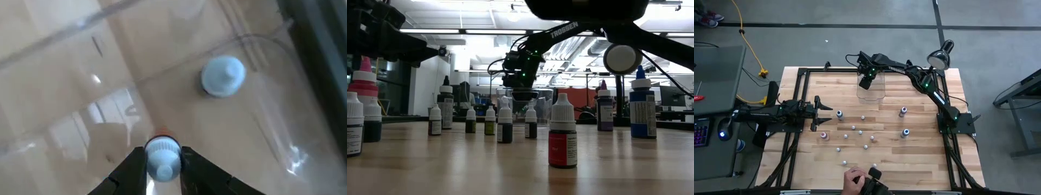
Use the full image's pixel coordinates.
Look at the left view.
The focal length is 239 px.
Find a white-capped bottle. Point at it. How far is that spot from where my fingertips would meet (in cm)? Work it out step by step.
Where the fingertips would meet: at (164, 156), depth ≈ 10.9 cm
White-capped bottle: at (161, 159), depth ≈ 9.5 cm
Forward = object depth − fingertip depth = 9.5 − 10.9 = -1.4 cm
Right of the fingertips ≈ -0.3 cm
Down from the fingertips ≈ -0.1 cm
Total distance = √(forward² + right² + down²) = √((-1.4)² + (-0.3)² + (-0.1)²) = 1.4 cm
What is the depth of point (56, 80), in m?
0.15
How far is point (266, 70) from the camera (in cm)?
13.8
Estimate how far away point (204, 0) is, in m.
0.14
